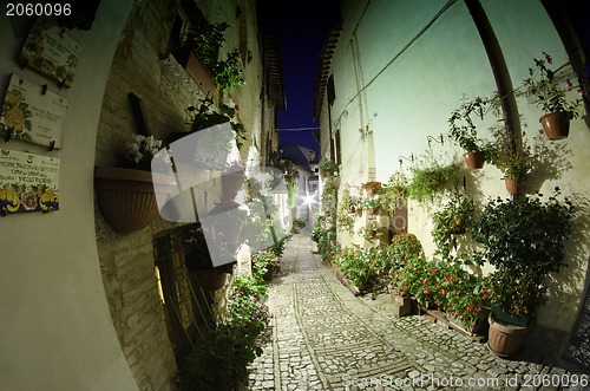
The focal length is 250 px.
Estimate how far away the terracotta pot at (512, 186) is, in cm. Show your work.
Opposite edges: (510, 177), (510, 194)
Actual size ≈ 27.5 cm
Size in the image = 194 − 177 = 17 px
Distance = focal length × actual size / size in the image = 250 × 27.5 / 17 = 404.4 cm
